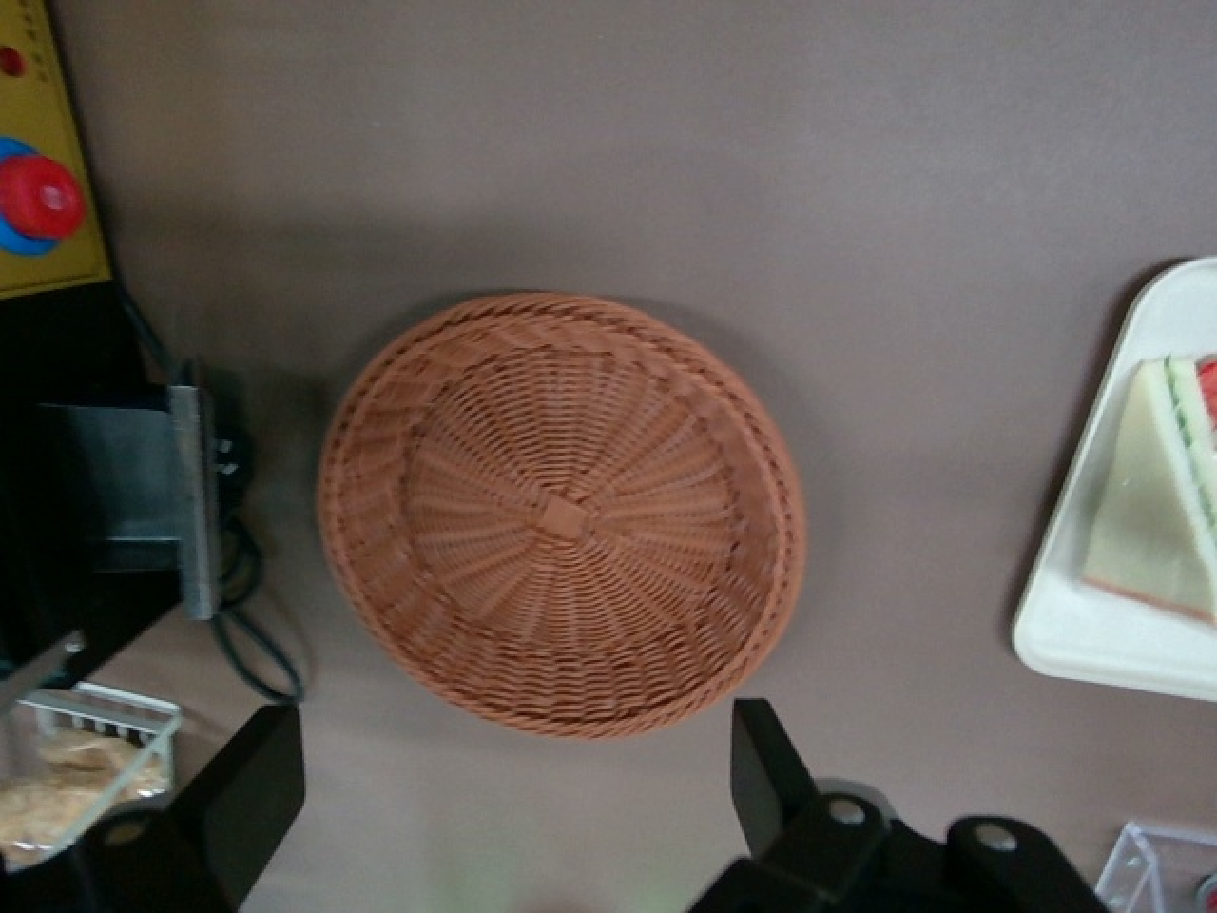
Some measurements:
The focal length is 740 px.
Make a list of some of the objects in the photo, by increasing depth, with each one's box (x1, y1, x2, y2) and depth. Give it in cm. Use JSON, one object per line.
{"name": "sandwich wedge", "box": [1082, 358, 1217, 622], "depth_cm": 40.1}
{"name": "white rectangular plate", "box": [1014, 257, 1217, 700], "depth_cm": 47.3}
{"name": "brown wicker basket", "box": [319, 293, 804, 738], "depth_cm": 47.7}
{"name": "white plastic basket", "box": [0, 683, 183, 860], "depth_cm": 58.8}
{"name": "clear plastic container", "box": [0, 683, 181, 869], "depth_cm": 59.3}

